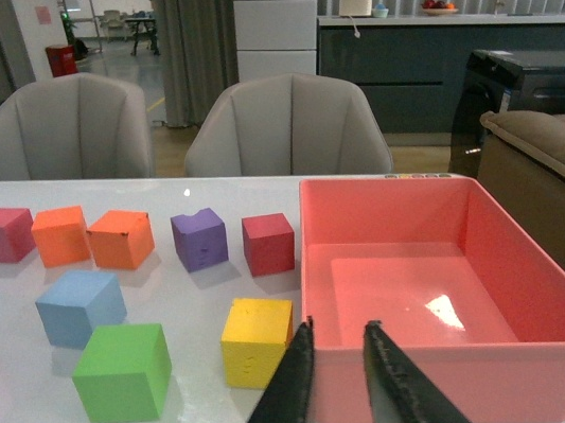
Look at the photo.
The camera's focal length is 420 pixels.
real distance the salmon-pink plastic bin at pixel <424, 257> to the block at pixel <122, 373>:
424 mm
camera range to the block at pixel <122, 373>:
348 mm
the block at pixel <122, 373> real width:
89 mm
